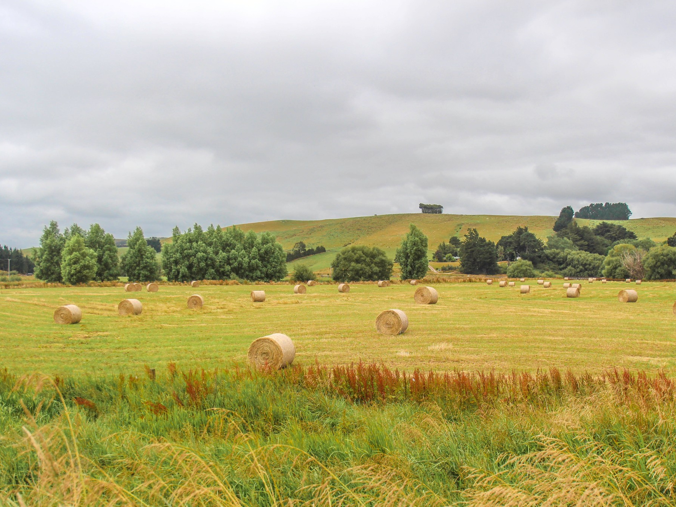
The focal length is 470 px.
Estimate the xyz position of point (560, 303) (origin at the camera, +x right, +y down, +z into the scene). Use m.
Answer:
(18.06, 4.08, 38.58)

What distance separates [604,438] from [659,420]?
88 cm

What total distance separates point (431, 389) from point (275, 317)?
19.8 m

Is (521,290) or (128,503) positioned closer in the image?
(128,503)

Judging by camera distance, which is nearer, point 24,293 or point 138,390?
point 138,390

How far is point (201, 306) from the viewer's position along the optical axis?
35.3 metres

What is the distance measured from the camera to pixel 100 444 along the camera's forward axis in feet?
20.6

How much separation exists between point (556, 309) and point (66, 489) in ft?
111

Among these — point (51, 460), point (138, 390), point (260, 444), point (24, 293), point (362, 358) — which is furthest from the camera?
point (24, 293)

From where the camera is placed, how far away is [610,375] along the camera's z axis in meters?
10.1

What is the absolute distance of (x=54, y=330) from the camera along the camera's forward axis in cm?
2280

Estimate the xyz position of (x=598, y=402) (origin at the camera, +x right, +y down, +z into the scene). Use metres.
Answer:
(4.47, 2.55, 8.13)

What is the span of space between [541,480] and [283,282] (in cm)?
7017

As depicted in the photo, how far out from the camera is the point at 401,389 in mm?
10047

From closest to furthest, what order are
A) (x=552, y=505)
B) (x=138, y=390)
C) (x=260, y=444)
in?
1. (x=552, y=505)
2. (x=260, y=444)
3. (x=138, y=390)

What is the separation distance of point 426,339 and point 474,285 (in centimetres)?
4894

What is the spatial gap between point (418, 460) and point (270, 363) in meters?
8.47

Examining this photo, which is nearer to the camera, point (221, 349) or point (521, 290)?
point (221, 349)

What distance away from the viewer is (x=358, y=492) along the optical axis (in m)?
5.29

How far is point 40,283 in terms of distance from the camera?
6140 cm

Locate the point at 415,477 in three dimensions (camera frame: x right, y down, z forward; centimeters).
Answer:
(94, 271, 571)

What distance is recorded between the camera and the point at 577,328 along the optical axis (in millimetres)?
21546

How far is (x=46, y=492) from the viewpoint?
3204mm
